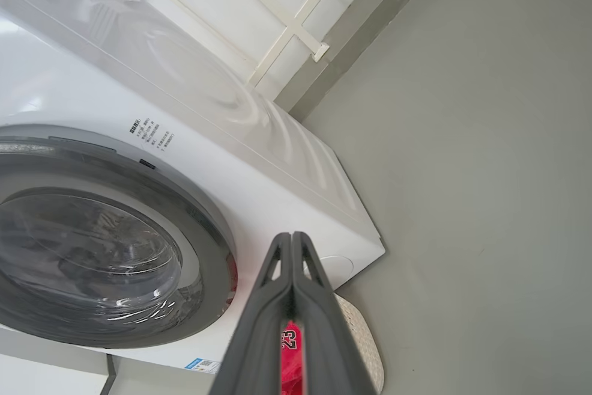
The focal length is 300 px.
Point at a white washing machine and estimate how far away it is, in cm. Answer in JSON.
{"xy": [110, 180], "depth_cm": 36.9}
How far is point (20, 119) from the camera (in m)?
0.35
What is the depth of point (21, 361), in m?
1.61
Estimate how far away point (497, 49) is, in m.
0.62
